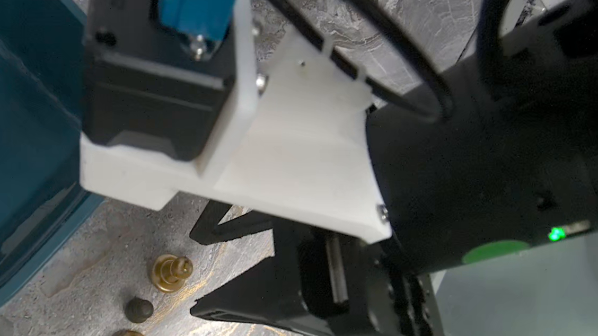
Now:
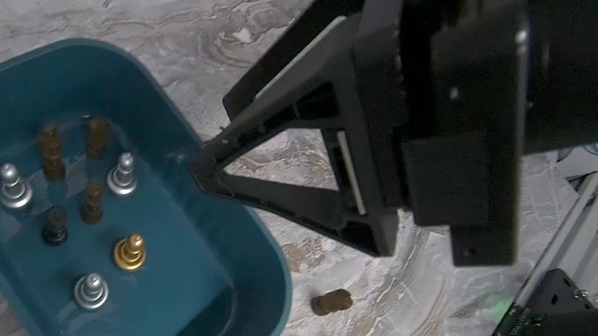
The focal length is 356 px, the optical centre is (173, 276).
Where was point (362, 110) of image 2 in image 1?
moved
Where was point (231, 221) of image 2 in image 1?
[52, 31]
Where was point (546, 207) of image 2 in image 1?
[458, 8]
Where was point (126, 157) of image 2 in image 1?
out of view
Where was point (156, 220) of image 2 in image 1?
out of view
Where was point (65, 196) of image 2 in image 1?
out of view
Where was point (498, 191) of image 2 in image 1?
moved
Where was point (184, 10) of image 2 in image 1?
out of view
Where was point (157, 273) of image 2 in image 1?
out of view
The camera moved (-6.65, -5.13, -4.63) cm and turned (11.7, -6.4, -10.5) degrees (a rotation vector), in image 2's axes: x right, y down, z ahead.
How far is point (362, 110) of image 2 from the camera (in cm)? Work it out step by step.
Match in image 1: it moved, so can't triangulate
Depth by eye ~ 10.4 cm
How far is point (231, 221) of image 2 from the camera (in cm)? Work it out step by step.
Match in image 1: (52, 31)
Lens distortion: small, but non-square pixels can throw off triangulation
Depth by eye ~ 26.7 cm
